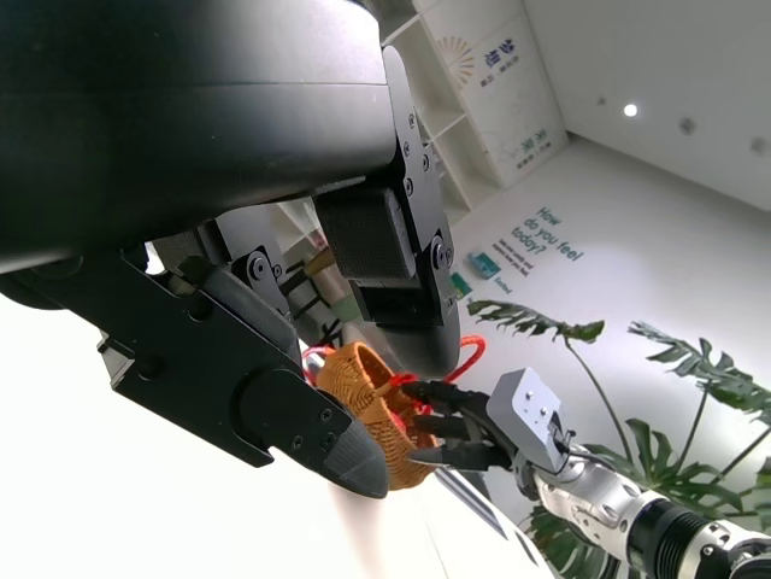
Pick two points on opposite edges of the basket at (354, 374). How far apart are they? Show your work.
True size ≈ 17.7 cm
Edges: (336, 351), (424, 478)
Size in the image = √((424 − 336)² + (478 − 351)²) = 155 px
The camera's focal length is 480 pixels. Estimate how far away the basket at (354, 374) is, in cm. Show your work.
Distance from the camera = focal length × true size / size in the image = 480 × 17.7 / 155 = 54.8 cm
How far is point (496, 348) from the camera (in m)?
3.35
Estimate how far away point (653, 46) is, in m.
2.98
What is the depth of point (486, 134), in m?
4.17
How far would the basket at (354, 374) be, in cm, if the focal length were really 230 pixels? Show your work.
Distance from the camera = focal length × true size / size in the image = 230 × 17.7 / 155 = 26.3 cm
